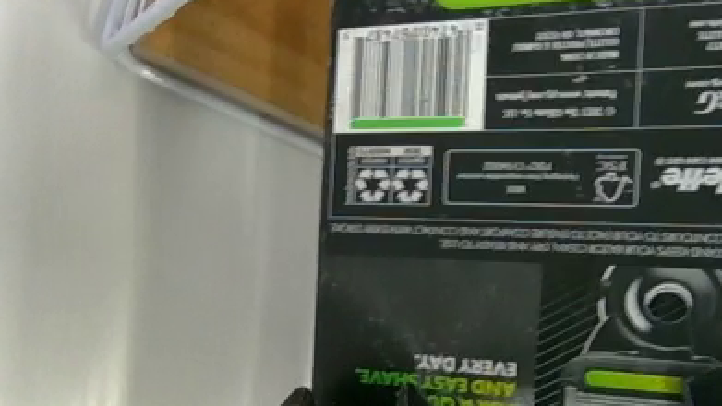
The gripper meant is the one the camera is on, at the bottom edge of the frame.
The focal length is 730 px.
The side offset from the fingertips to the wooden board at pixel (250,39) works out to 2.9 centimeters left.
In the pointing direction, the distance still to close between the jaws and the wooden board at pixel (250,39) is 11.4 centimeters.
